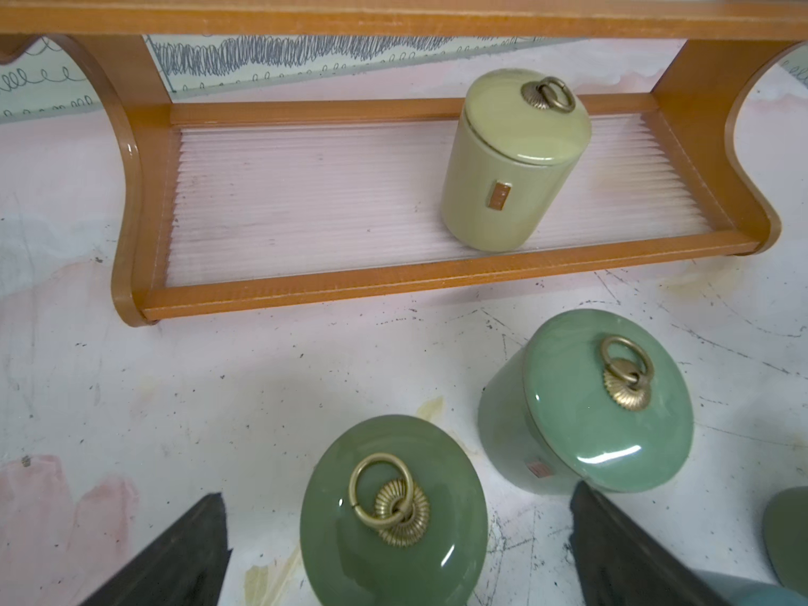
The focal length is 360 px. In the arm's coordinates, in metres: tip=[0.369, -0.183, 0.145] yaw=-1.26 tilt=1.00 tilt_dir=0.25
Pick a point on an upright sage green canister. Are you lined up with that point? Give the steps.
Upright sage green canister: pixel (393, 553)
Spot straight below the gripper: (392, 519)
Error right in the image ≈ 0.001 m
Error up in the image ≈ -0.011 m
Image right, in the arm's axes = (cos(yaw), sin(yaw)) = (cos(-1.26), sin(-1.26)) = (0.306, -0.952)
Image up, in the arm's axes = (-sin(yaw), cos(yaw)) = (0.952, 0.306)
Move = error right × image right + error up × image up = 0.001 × (0.306, -0.952) + (-0.011) × (0.952, 0.306) = (-0.010, -0.004) m
Target = tip + move = (0.369, -0.183) + (-0.010, -0.004) = (0.359, -0.187) m
Length of the move = √((-0.010)² + (-0.004)²) = 0.011 m
Lined up (within 0.02 m)? 0.011 < 0.02, so yes
